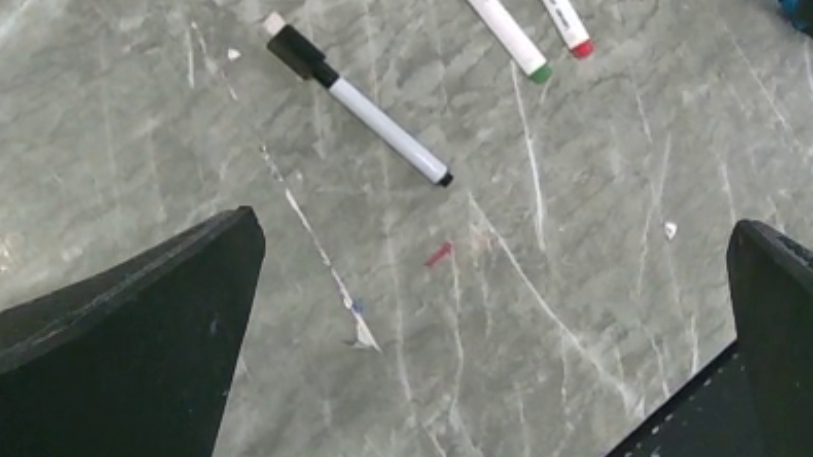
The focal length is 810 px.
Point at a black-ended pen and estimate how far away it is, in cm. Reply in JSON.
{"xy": [303, 56], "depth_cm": 36.2}
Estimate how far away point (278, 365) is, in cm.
33.9
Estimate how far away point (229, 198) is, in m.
0.344
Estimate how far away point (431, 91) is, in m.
0.399
